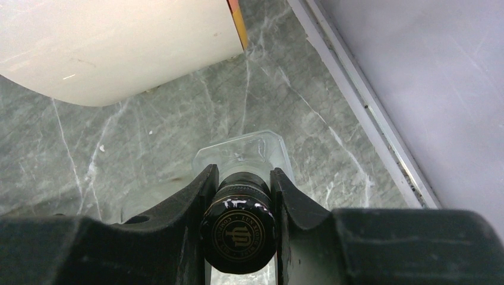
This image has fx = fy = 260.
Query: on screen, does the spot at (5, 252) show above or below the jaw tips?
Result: Below.
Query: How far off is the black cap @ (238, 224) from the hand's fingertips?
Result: 5.3 cm.
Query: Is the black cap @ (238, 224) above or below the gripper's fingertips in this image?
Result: Below.
